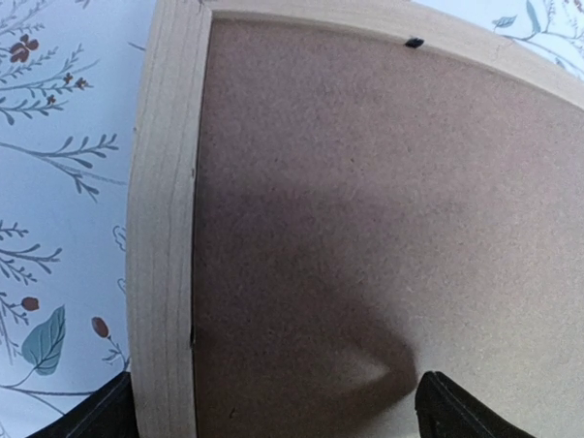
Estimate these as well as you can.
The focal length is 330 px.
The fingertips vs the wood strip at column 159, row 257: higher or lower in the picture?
The fingertips are lower in the picture.
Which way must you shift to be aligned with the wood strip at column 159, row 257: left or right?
Easy: left.
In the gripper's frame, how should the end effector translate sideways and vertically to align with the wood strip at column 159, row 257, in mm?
You'd move 34 millimeters to the left and 42 millimeters up.
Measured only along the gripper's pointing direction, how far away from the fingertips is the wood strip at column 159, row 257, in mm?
12 millimeters along the approach axis.
